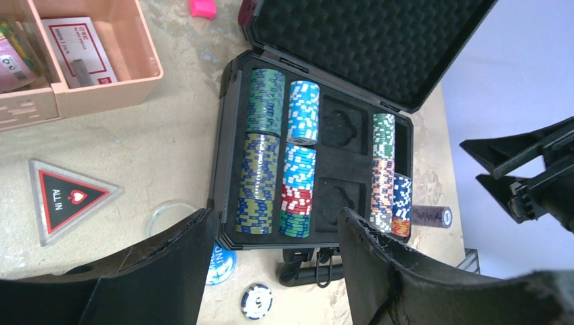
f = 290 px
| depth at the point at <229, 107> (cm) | 30.5 |
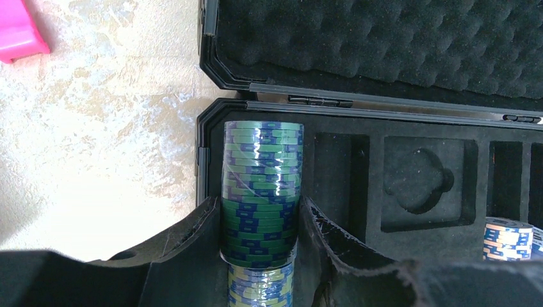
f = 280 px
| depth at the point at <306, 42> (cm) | 15.6 |
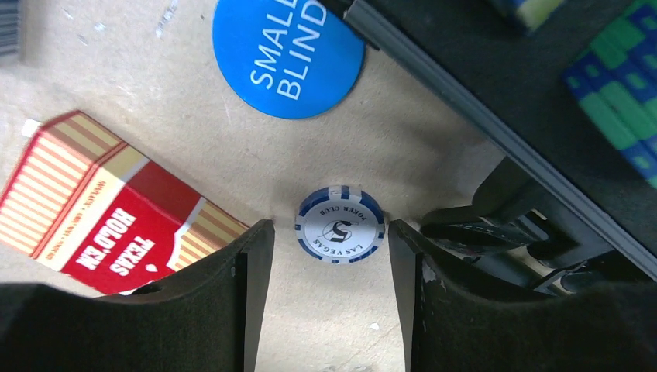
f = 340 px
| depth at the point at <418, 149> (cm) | 13.5 |
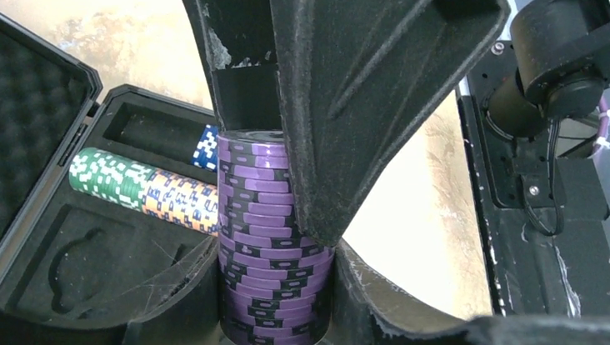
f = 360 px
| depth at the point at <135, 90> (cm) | 33.2 |
